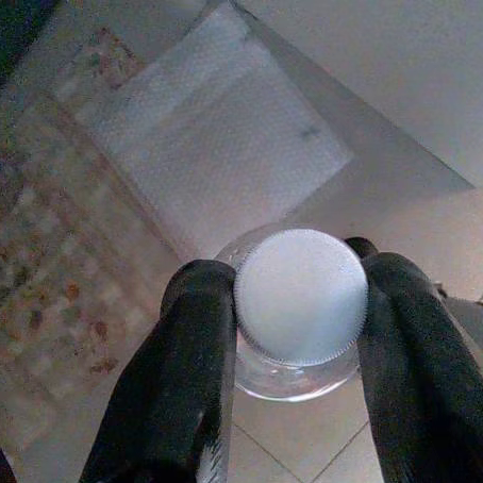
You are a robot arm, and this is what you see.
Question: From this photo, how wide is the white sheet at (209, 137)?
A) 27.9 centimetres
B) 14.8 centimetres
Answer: A

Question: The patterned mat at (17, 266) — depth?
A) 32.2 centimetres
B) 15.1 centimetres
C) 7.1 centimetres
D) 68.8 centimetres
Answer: D

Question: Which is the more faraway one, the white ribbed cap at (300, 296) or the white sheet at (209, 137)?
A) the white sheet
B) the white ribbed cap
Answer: A

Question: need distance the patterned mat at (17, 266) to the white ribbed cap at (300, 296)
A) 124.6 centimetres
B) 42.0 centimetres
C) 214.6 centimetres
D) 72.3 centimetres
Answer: D

